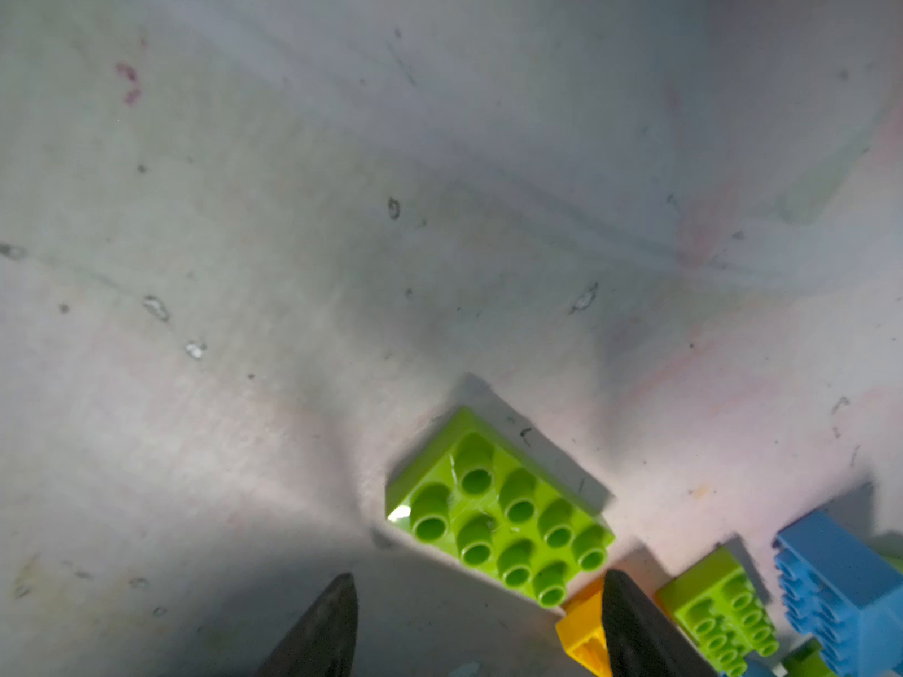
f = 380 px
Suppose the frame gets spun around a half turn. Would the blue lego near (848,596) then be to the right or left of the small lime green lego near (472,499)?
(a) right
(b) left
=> b
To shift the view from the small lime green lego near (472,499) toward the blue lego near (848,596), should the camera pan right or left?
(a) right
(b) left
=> a
